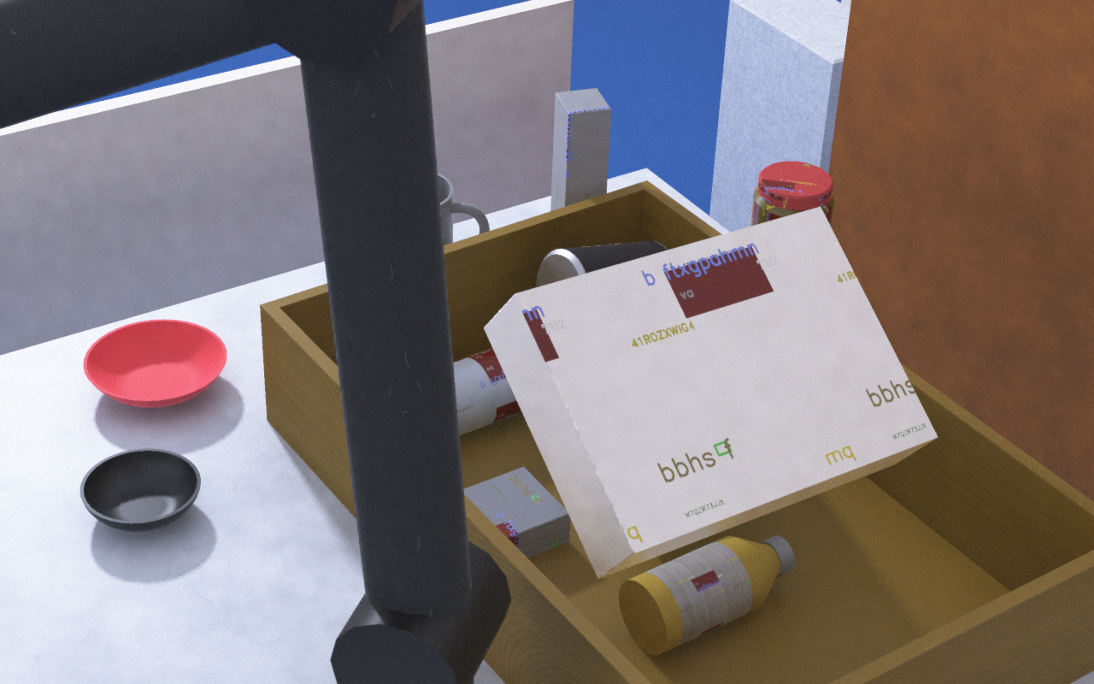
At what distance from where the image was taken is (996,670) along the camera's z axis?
1359 mm

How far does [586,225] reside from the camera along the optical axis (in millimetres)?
1758

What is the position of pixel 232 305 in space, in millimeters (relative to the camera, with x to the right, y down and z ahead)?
(-294, -34, 1813)

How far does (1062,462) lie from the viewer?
79.85 inches

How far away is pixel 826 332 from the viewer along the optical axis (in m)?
1.477

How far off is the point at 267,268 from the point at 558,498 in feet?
1.979

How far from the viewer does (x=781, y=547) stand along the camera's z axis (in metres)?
1.482

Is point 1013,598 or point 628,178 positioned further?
point 628,178

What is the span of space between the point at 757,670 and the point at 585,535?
175mm

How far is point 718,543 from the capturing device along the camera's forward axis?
1463 mm

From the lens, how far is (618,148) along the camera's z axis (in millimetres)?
3688

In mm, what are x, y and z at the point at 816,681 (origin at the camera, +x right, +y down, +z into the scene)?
(199, 250, 1425)

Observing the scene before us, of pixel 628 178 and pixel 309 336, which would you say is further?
pixel 628 178

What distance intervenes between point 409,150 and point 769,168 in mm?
780

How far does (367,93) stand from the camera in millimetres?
1002

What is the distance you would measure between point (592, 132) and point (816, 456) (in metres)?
0.457

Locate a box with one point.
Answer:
[522, 510]
